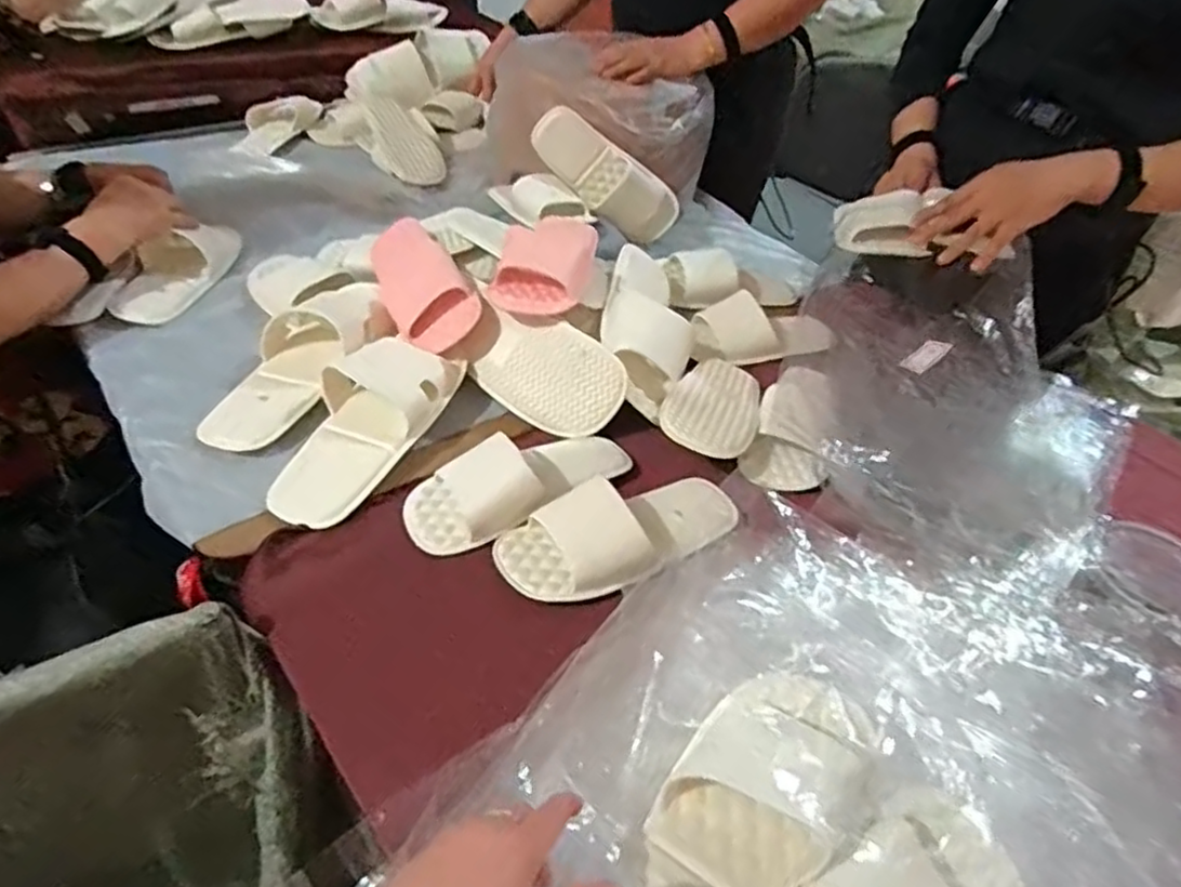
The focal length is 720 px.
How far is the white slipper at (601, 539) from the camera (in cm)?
67.9
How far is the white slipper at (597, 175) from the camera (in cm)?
107.4
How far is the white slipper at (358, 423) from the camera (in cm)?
75.1
